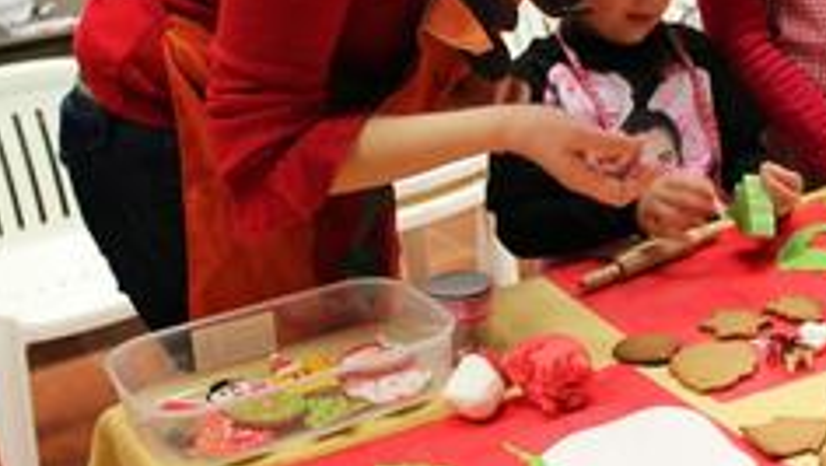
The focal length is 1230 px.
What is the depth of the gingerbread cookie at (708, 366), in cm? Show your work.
Opposite edges: (668, 366), (758, 366)
Physical size ≈ 7.4 cm
Size in the image = 758 - 668 = 90 px
Depth = focal length × physical size / size in the image = 1230 × 7.4 / 90 = 101.1 cm
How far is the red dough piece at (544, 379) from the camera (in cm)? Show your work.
Opposite edges: (497, 367), (593, 367)
Physical size ≈ 7.5 cm
Size in the image = 593 - 497 = 96 px
Depth = focal length × physical size / size in the image = 1230 × 7.5 / 96 = 96.1 cm
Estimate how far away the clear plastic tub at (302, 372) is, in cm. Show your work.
Opposite edges: (124, 412), (454, 322)
Physical size ≈ 28.3 cm
Size in the image = √((454 - 124)² + (412 - 322)²) = 342 px
Depth = focal length × physical size / size in the image = 1230 × 28.3 / 342 = 101.8 cm
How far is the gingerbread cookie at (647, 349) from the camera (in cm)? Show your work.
Opposite edges: (612, 350), (680, 349)
Physical size ≈ 5.8 cm
Size in the image = √((680 - 612)² + (350 - 349)²) = 68 px
Depth = focal length × physical size / size in the image = 1230 × 5.8 / 68 = 104.9 cm
